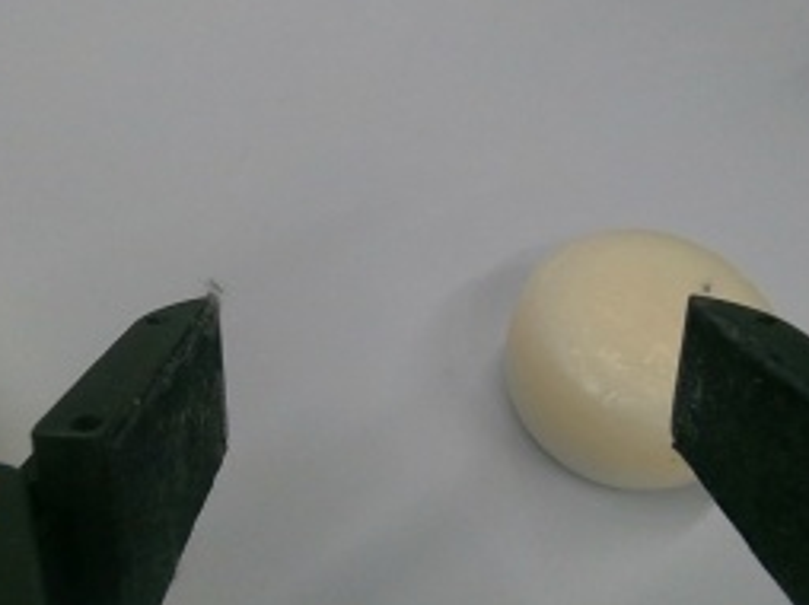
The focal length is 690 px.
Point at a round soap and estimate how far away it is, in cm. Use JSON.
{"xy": [597, 326], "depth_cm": 16.7}
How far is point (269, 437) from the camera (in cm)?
18.3
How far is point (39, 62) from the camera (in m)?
0.283
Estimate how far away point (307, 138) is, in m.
0.258
